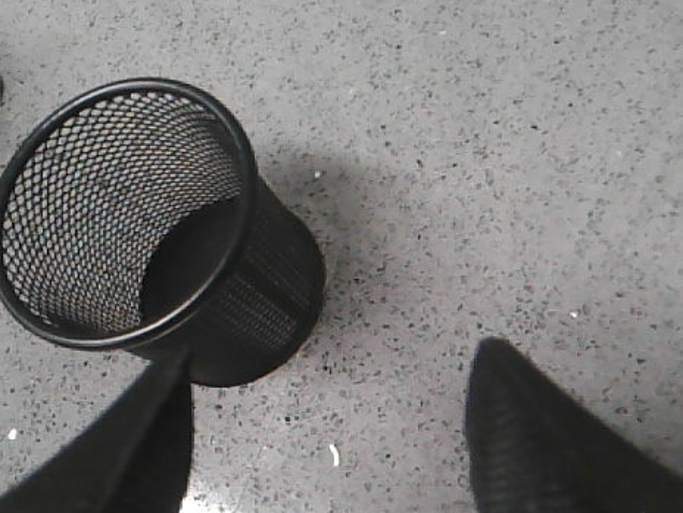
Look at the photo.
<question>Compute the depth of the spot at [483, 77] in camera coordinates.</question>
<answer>About 12.3 inches.</answer>
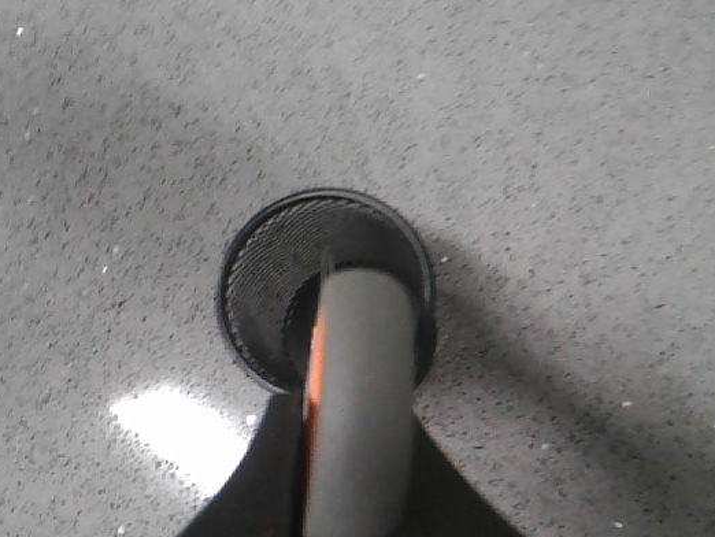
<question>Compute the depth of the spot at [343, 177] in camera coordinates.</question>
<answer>About 15.1 inches.</answer>
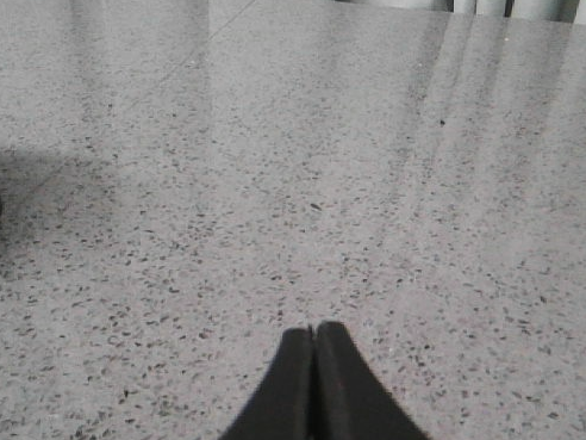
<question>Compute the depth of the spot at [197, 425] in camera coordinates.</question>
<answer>About 6.6 inches.</answer>
